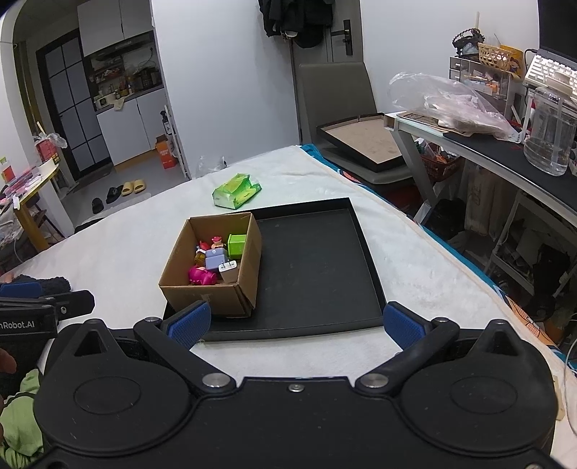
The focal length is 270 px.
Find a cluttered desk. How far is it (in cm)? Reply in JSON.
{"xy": [502, 122], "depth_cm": 45.8}
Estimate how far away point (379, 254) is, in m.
0.56
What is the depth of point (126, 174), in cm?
231.9
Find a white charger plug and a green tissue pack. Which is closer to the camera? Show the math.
White charger plug: pixel (228, 269), depth ≈ 50.1 cm
Green tissue pack: pixel (236, 191), depth ≈ 78.8 cm
Comparison: 50.1 < 78.8
Closer to the camera: white charger plug
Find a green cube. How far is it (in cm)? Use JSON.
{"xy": [236, 244], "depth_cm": 54.3}
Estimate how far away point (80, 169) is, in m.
2.51
